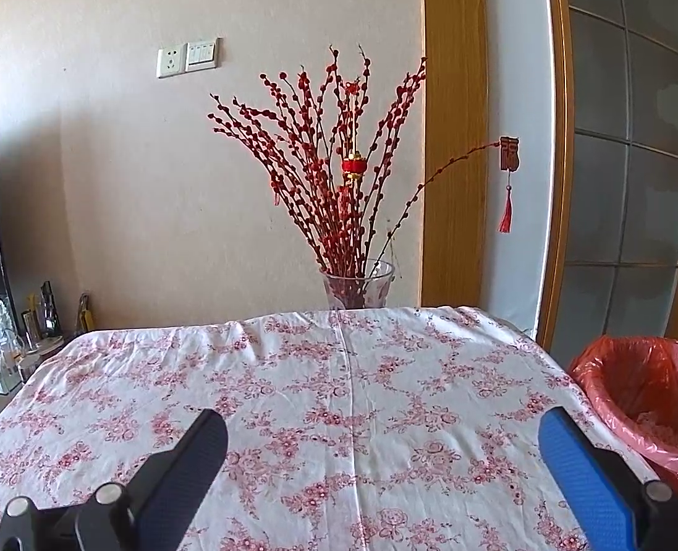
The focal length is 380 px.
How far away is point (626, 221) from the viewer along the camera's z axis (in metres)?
1.201

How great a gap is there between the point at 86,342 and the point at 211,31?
77.6cm

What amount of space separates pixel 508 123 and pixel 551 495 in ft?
2.883

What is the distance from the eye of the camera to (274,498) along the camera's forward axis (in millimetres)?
240

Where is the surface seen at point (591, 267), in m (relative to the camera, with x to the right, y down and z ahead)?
(0.987, -0.051, 1.262)

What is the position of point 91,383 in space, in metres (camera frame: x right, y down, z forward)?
(-0.312, 0.124, 0.385)

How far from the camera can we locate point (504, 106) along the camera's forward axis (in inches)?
32.67

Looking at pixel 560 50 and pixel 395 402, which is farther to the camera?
pixel 560 50

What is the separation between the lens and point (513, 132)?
84.9 cm

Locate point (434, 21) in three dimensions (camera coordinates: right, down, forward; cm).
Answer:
(20.8, -62.8, 75.7)

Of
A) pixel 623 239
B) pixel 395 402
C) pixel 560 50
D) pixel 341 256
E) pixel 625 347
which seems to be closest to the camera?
pixel 395 402

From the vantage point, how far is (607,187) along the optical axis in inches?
46.03

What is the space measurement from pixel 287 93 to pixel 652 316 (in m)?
1.741

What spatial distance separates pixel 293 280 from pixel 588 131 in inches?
46.16

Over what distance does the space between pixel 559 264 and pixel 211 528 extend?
40.41 inches

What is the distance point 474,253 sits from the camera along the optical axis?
0.924m

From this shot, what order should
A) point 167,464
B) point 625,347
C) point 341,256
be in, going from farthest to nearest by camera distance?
point 341,256 → point 625,347 → point 167,464

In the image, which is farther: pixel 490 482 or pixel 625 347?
pixel 625 347

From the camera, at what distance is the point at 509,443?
11.05 inches

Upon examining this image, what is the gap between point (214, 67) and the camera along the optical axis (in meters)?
0.817

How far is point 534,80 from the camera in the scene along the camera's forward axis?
0.802 metres

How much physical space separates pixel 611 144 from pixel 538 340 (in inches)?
33.41

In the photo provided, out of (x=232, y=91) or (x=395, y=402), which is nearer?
(x=395, y=402)
